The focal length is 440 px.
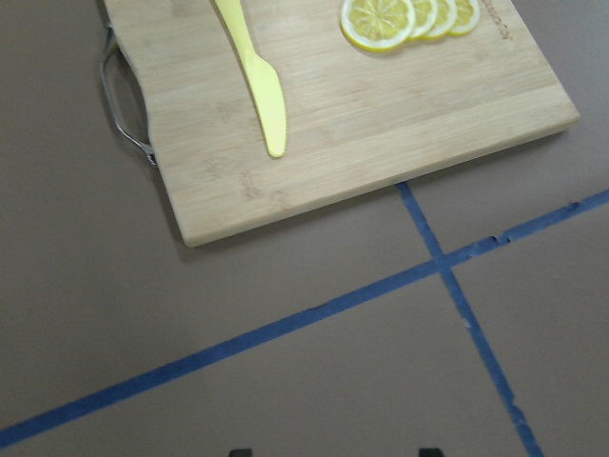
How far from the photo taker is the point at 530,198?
1.144 ft

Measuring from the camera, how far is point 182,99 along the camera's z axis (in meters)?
0.310

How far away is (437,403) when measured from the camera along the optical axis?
29.2cm

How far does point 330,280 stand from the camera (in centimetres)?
30.5

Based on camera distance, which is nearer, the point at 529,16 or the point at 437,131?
the point at 437,131

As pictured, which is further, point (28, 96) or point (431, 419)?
point (28, 96)

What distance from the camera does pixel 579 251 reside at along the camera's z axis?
0.342 metres

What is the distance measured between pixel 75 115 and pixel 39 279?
0.117 meters

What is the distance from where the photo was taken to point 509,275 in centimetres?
32.7

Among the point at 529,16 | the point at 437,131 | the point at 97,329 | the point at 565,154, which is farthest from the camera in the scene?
the point at 529,16

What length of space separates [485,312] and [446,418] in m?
0.078

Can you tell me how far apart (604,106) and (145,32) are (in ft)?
1.272

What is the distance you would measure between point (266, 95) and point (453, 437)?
265 mm

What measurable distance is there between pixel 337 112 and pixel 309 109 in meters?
0.021

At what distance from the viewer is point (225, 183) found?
0.977 ft

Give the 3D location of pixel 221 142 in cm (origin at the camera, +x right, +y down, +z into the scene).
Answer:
(-5.8, -6.1, 30.6)

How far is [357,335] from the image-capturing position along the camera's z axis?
0.975ft

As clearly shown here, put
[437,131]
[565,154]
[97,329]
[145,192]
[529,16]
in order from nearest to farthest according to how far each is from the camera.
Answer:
1. [97,329]
2. [145,192]
3. [437,131]
4. [565,154]
5. [529,16]

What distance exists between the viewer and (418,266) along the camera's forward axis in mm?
318

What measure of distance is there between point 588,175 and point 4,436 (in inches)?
17.76

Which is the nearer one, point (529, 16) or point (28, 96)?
point (28, 96)

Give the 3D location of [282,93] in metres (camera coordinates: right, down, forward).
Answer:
(-0.017, -0.100, 0.324)

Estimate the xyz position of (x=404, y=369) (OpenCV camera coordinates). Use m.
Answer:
(0.067, 0.092, 0.295)
